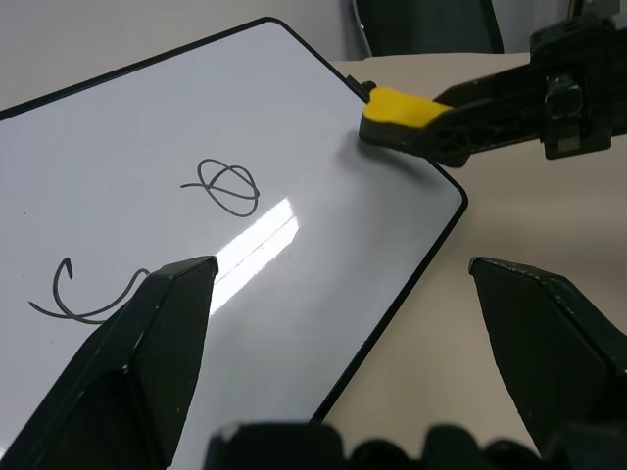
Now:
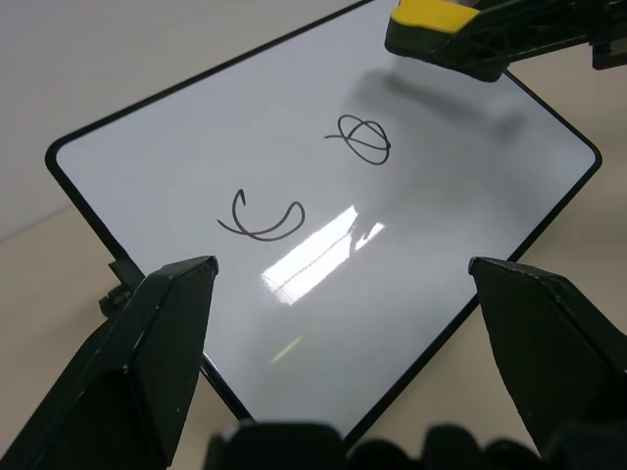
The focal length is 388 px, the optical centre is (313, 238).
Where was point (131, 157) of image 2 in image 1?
out of view
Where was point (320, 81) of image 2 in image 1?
[177, 120]
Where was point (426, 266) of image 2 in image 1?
[300, 333]
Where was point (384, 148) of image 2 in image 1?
[252, 197]
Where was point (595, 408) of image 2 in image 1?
on the gripper
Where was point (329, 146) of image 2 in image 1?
[187, 195]
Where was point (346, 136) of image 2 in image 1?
[207, 184]
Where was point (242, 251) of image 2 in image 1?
[65, 341]
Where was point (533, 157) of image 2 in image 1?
[407, 199]
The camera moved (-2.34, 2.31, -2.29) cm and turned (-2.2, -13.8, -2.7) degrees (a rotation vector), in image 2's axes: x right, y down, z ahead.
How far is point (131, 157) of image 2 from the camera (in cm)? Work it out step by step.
In image 1: out of view, so can't triangulate
Estimated depth ~ 19.5 cm
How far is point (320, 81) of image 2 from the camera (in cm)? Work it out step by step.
In image 1: (177, 120)
Lens distortion: small
With the camera's turn undone = (177, 120) rotated by (2.2, 13.8, 2.7) degrees = (280, 106)
Disparity in x = 280 - 320 = -40 px
Pixels from centre = 280 - 313 = -33 px
Depth = (focal length * move right - pixels from centre * move ahead) / disparity = (388 * (-2.34) - (-33) * (-2.29)) / (-40) = (-907.92 - 75.57) / (-40) = -983.49 / (-40) = 24.6 cm
